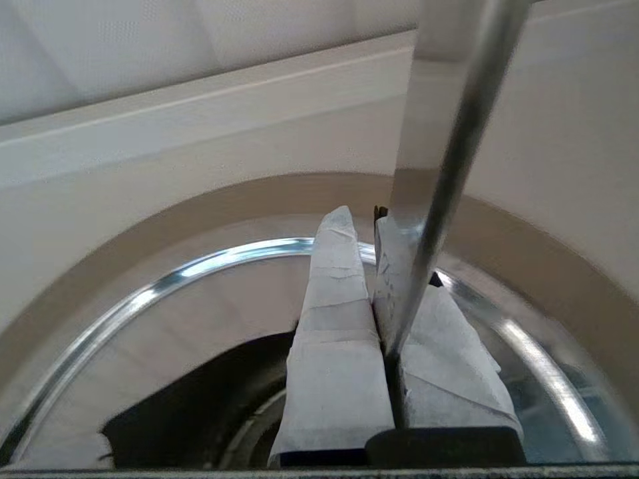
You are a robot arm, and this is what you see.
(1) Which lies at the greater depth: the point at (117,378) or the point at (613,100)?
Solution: the point at (613,100)
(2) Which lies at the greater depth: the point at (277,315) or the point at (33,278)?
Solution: the point at (33,278)
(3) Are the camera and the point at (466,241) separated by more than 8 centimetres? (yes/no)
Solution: yes
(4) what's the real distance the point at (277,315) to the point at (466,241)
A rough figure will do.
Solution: 9 centimetres
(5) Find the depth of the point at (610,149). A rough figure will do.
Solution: 20 centimetres
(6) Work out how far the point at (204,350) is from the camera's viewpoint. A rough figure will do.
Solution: 18 centimetres
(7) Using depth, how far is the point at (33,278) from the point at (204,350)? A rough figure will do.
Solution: 10 centimetres
